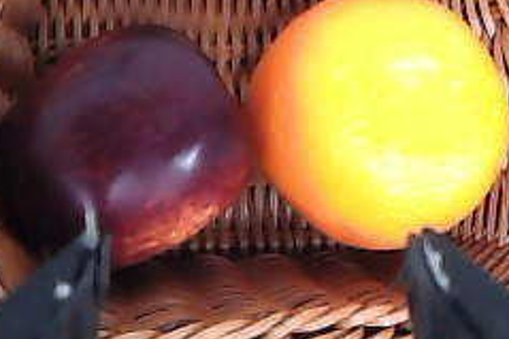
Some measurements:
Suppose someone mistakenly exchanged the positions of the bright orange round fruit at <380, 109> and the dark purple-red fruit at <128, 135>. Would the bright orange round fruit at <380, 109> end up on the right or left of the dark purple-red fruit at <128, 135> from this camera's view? Left
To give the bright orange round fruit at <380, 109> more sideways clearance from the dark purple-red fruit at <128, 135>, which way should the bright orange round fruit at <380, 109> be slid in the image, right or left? Right
